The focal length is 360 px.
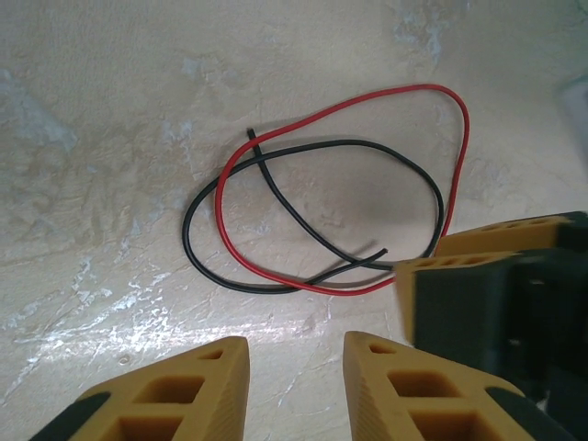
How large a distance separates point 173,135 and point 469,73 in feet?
0.678

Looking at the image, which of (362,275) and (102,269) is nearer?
(102,269)

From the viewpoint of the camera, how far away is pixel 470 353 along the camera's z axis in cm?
13.1

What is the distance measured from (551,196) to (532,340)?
0.251m

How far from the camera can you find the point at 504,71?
0.263 meters

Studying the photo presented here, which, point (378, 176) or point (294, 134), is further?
point (378, 176)

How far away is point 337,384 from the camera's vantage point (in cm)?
22.7

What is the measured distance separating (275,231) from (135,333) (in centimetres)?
8.4

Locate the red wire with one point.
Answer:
(417, 87)

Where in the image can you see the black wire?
[349,141]

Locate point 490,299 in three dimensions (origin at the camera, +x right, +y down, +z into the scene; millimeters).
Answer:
(68, 28, 121)

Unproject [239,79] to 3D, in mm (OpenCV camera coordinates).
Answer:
(-25, -68, 175)

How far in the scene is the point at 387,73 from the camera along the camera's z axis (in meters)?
0.215

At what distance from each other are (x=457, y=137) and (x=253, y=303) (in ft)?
0.589

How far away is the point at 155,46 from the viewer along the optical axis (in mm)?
157

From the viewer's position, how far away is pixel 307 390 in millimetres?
216

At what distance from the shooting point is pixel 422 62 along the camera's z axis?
226mm

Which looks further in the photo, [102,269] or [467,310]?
[102,269]

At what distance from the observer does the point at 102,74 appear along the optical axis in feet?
0.490
